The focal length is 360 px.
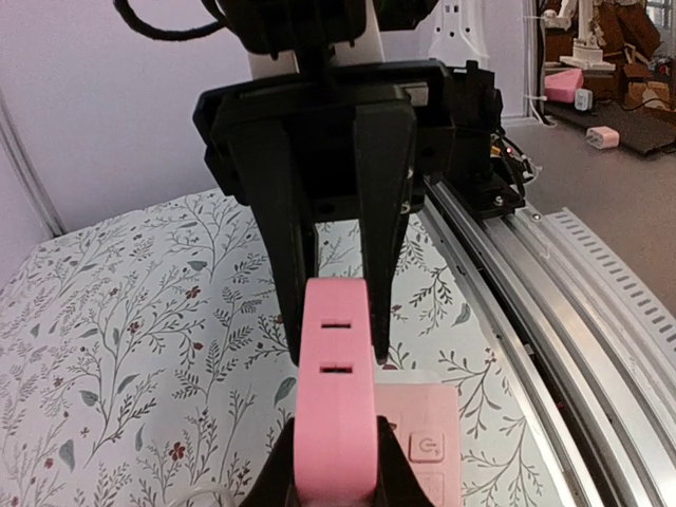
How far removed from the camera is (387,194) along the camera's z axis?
0.346 ft

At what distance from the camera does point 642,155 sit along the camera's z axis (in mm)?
427

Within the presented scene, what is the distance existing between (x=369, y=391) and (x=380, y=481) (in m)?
0.020

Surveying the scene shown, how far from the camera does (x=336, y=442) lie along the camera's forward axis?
63mm

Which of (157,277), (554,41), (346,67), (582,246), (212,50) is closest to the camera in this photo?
(346,67)

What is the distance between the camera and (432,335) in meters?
0.266

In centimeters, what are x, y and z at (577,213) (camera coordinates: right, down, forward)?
(27.7, -3.9, 34.7)

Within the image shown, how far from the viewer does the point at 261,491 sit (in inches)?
2.33

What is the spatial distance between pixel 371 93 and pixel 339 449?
10.6cm

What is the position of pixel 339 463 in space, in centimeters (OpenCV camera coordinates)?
(0.1, 4.1, 6.1)

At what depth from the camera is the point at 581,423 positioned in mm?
183

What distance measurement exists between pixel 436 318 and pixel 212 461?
20.1 centimetres

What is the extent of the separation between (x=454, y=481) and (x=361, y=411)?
0.228 ft

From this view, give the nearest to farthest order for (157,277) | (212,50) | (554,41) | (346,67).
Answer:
(346,67), (157,277), (212,50), (554,41)

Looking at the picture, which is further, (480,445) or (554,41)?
(554,41)

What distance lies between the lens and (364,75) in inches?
4.83

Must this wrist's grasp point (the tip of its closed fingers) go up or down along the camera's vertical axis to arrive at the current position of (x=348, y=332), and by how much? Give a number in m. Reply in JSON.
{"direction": "up", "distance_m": 0.033}

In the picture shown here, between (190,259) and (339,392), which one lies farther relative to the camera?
(190,259)

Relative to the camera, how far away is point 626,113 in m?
0.552

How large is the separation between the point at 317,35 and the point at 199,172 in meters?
0.597

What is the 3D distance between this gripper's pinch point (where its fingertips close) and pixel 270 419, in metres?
0.160

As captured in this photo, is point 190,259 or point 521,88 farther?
point 521,88

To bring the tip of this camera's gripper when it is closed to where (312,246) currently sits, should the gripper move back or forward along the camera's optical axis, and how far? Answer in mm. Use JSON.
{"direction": "forward", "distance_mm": 51}

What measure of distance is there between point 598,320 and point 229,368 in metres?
0.304

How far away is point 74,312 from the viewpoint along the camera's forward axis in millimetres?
369

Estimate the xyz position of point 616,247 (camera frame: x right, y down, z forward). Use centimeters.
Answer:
(28.8, 0.0, 29.2)

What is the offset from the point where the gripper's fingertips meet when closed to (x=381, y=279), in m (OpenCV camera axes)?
(0.013, -0.044, 0.010)
